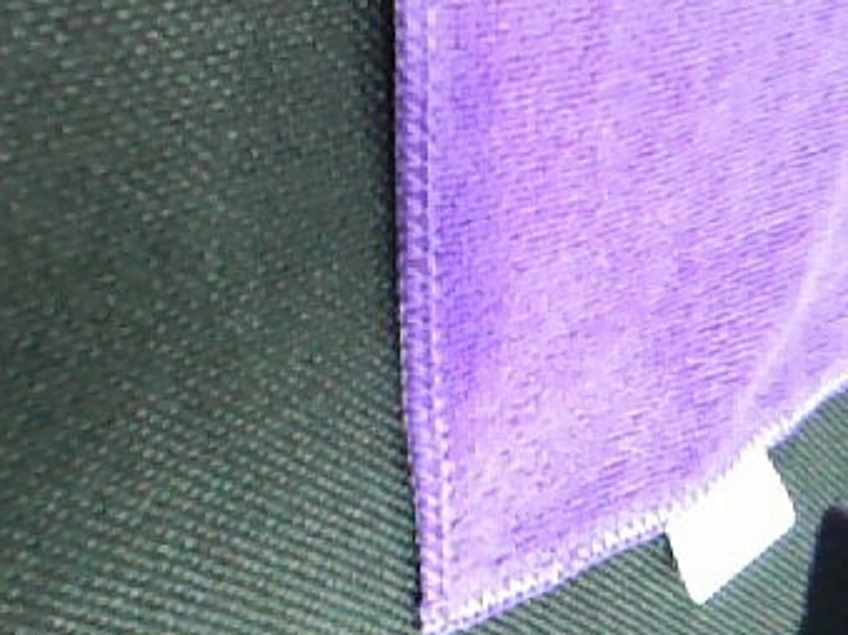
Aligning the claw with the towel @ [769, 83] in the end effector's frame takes 5.9 centimeters to the right and 3.6 centimeters up.
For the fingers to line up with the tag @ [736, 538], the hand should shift 6.1 centimeters to the right.
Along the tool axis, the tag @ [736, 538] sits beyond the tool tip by 7.0 centimeters.
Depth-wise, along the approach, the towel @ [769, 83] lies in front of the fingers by 7.3 centimeters.
